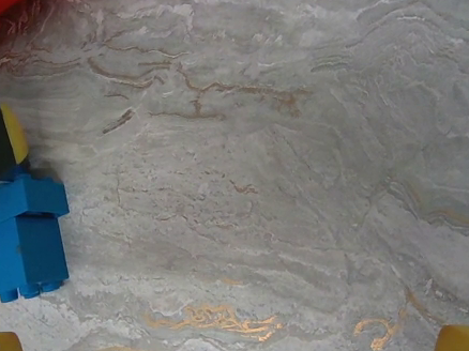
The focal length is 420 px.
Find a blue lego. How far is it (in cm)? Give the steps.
Pixel: (13, 218)
Edge pixels: (11, 182), (38, 293)
Size in pixels = sqrt((38 - 11)^2 + (293 - 182)^2) = 114 px
True size ≈ 6.5 cm
Depth = focal length * true size / size in pixels = 420 * 6.5 / 114 = 23.9 cm
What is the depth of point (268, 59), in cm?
21.3
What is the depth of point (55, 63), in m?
0.27
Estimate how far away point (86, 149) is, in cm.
25.6
